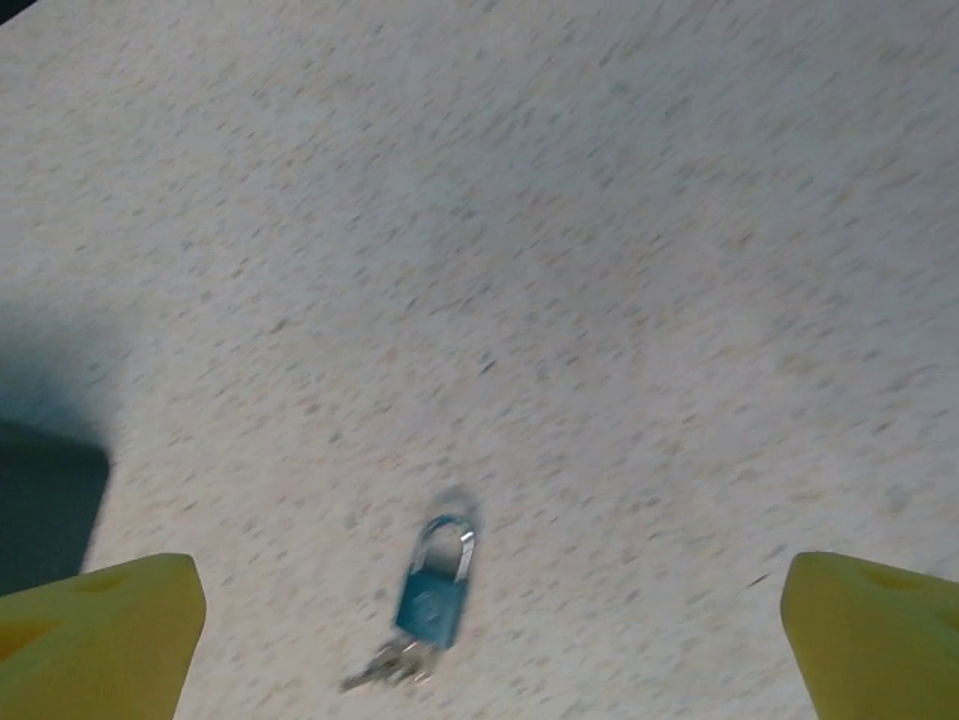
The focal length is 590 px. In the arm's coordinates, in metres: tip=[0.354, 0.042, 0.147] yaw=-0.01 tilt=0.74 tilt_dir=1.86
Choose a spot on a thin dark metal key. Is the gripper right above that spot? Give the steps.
Thin dark metal key: at (385, 662)
Going straight down, the gripper lands at: (581, 540)
Error right in the image ≈ -0.079 m
Error up in the image ≈ -0.048 m
Image right, in the arm's axes = (cos(yaw), sin(yaw)) = (cos(-0.01), sin(-0.01)) = (1.000, -0.010)
Image up, in the arm's axes = (-sin(yaw), cos(yaw)) = (0.010, 1.000)
Move = error right * image right + error up * image up = -0.079 * (1.000, -0.010) + (-0.048) * (0.010, 1.000) = (-0.079, -0.047) m
Goal = tip + move = (0.354, 0.042) + (-0.079, -0.047) = (0.275, -0.005) m
Distance to move = sqrt((-0.079)^2 + (-0.047)^2) = 0.092 m
Lined up (within 0.02 m)? 0.092 >= 0.02, so no
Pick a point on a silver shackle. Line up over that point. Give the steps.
Silver shackle: at (466, 557)
Going straight down, the gripper lands at: (581, 540)
Error right in the image ≈ -0.045 m
Error up in the image ≈ -0.007 m
Image right, in the arm's axes = (cos(yaw), sin(yaw)) = (cos(-0.01), sin(-0.01)) = (1.000, -0.010)
Image up, in the arm's axes = (-sin(yaw), cos(yaw)) = (0.010, 1.000)
Move = error right * image right + error up * image up = -0.045 * (1.000, -0.010) + (-0.007) * (0.010, 1.000) = (-0.045, -0.007) m
Goal = tip + move = (0.354, 0.042) + (-0.045, -0.007) = (0.309, 0.035) m
Distance to move = sqrt((-0.045)^2 + (-0.007)^2) = 0.046 m
Lined up already (within 0.02 m)? 0.046 >= 0.02, so no
